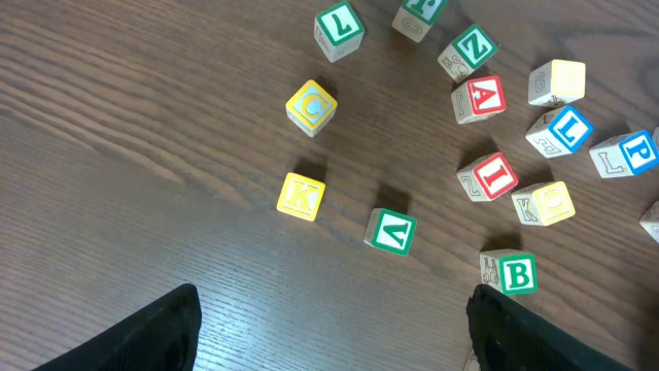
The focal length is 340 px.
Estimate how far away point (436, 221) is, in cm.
29.0
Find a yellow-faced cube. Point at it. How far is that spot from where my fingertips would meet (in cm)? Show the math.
Where the fingertips would meet: pixel (328, 304), depth ≈ 9.5 cm
Yellow-faced cube: pixel (303, 190), depth ≈ 25.2 cm
Ahead = object depth - fingertip depth = 25.2 - 9.5 = 15.7 cm
Right of the fingertips ≈ -2.1 cm
Down from the fingertips ≈ -3.0 cm
Total distance = sqrt(ahead^2 + right^2 + down^2) = sqrt(15.7^2 + (-2.1)^2 + (-3.0)^2) = 16.1 cm
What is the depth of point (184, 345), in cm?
8.9
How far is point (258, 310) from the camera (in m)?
0.273
